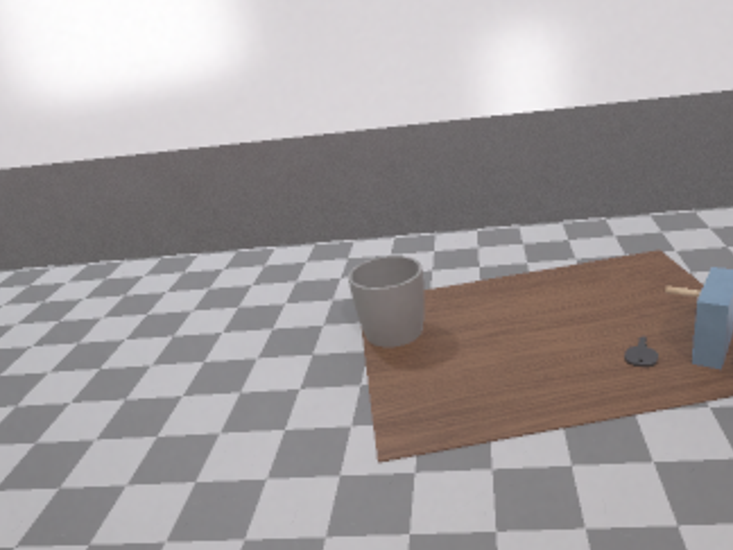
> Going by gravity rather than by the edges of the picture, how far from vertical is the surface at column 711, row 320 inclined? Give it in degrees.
0
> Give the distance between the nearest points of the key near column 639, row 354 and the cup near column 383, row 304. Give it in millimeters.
197
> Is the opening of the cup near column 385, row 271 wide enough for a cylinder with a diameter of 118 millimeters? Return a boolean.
false
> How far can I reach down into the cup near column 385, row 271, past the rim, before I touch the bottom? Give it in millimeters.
64
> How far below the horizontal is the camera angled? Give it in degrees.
25
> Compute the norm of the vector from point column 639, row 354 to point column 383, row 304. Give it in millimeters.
239
